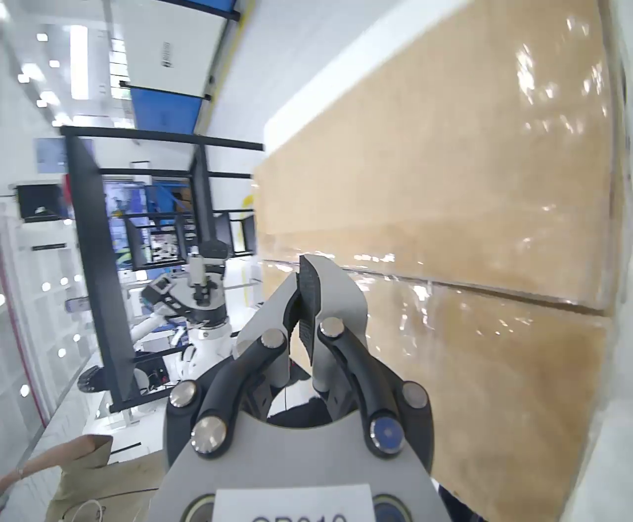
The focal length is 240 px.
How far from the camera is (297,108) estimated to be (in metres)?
0.511

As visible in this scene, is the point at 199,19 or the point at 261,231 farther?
the point at 199,19

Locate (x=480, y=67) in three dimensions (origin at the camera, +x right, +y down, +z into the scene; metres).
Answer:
(0.070, -0.078, 0.086)

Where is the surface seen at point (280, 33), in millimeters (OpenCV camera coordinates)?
(-183, -1742, 1701)

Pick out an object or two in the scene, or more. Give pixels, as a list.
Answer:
- glossy clear tape (495, 290)

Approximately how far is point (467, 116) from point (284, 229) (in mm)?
191

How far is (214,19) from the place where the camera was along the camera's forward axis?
2.091 metres

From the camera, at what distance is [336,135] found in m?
0.168

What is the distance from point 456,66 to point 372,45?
0.321 m

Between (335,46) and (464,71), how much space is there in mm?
1611

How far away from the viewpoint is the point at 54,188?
8.347 feet

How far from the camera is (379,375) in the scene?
6.8 centimetres

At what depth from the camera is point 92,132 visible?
583 millimetres

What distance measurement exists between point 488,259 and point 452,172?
0.133 feet

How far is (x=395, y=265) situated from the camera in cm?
14.2

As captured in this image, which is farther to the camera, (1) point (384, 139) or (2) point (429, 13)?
(2) point (429, 13)

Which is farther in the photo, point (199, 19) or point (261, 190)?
point (199, 19)

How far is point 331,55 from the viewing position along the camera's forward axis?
4.229 feet
